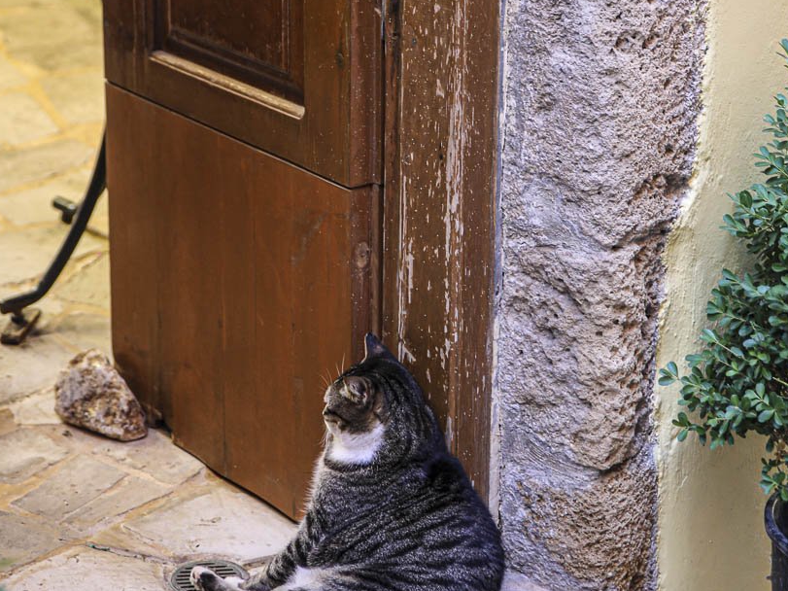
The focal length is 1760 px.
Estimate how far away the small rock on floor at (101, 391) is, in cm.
382.0
